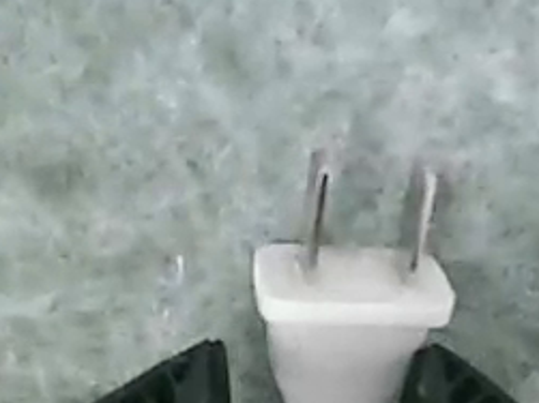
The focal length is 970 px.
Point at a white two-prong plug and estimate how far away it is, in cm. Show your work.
Pixel: (348, 311)
Edges: (269, 343), (448, 322)
Size in the image = √((448 - 269)² + (343 - 322)²) = 180 px
Physical size ≈ 2.2 cm
Depth = focal length · physical size / size in the image = 970 · 2.2 / 180 = 11.9 cm
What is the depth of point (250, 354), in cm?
13.1
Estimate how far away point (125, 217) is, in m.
0.12
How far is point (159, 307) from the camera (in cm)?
12.9
